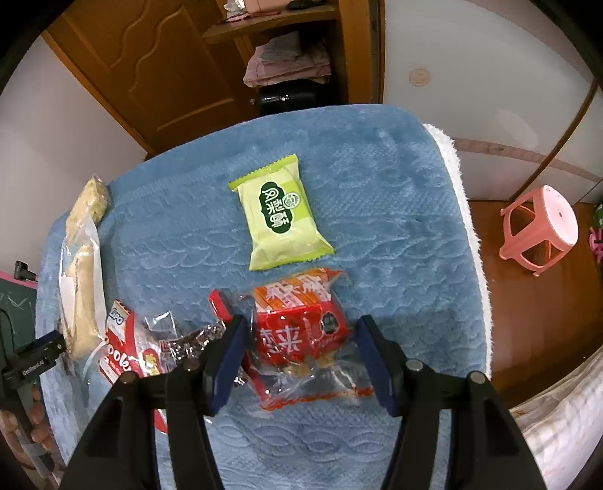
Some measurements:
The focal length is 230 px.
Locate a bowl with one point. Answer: Not in view.
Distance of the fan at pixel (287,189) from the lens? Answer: No fan in this image.
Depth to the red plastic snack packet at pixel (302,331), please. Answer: 9.9 cm.
